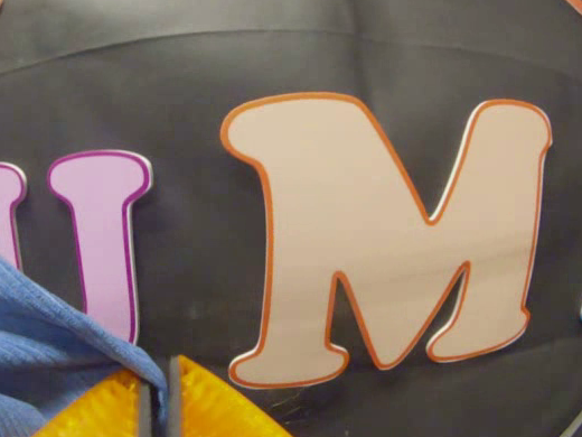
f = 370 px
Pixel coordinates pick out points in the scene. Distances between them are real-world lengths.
Q1. Next, the distance between the spot at pixel column 46, row 286 and the spot at pixel column 108, row 213. Reply in plain English.
A1. The distance of the spot at pixel column 46, row 286 from the spot at pixel column 108, row 213 is about 0.135 m.

Q2. what depth is the spot at pixel column 257, row 401 at
Reply in plain English.
A2. As far as I can tell, the spot at pixel column 257, row 401 is 0.324 m from the camera.

Q3. Give the depth of the spot at pixel column 101, row 224 relative to the camera. Reply in plain English.
A3. The distance from the camera to the spot at pixel column 101, row 224 comes out to 0.302 m.

Q4. Distance from the spot at pixel column 101, row 224 to the spot at pixel column 257, row 401? Reply in plain English.
A4. Taking depth into account, the spot at pixel column 257, row 401 and the spot at pixel column 101, row 224 are 0.259 m apart.

Q5. how far is the spot at pixel column 101, row 139 from the spot at pixel column 235, row 238 in real life
Reply in plain English.
A5. The spot at pixel column 235, row 238 and the spot at pixel column 101, row 139 sit about 0.169 m from each other.

